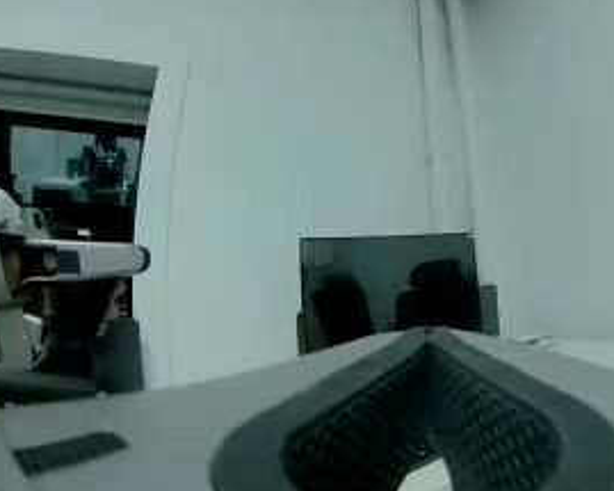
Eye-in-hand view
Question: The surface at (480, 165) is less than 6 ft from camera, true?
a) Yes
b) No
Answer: a

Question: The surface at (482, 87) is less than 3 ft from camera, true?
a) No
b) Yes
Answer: a

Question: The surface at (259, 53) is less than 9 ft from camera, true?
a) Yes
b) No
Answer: a

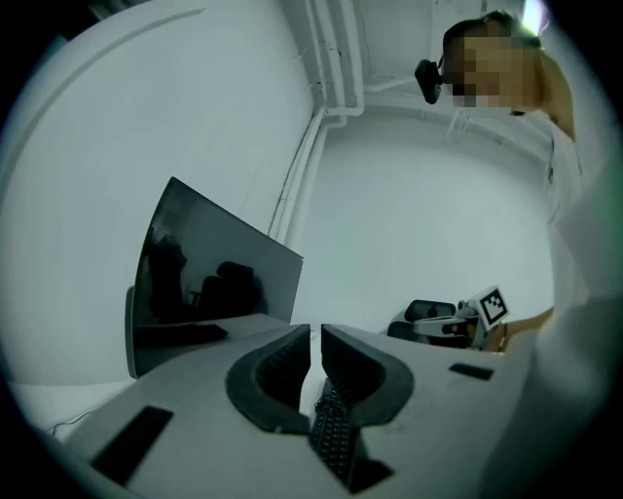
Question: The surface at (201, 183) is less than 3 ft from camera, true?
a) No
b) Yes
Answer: b

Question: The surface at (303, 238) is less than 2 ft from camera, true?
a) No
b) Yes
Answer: a

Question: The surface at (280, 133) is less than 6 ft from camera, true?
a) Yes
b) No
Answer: a

